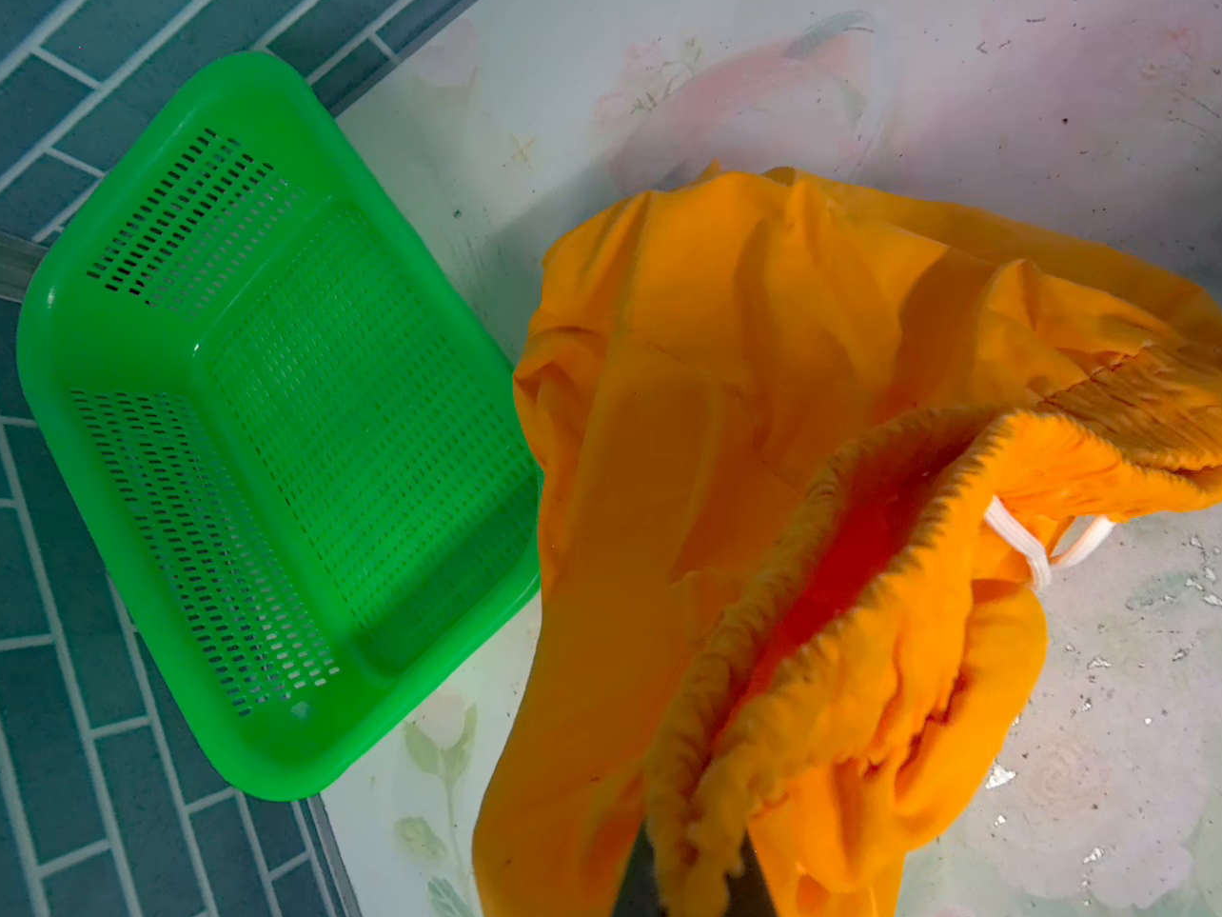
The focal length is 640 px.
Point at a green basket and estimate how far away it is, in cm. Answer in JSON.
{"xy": [271, 437], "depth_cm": 47.9}
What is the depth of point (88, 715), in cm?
40.1
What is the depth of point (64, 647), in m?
0.405
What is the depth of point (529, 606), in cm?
42.0
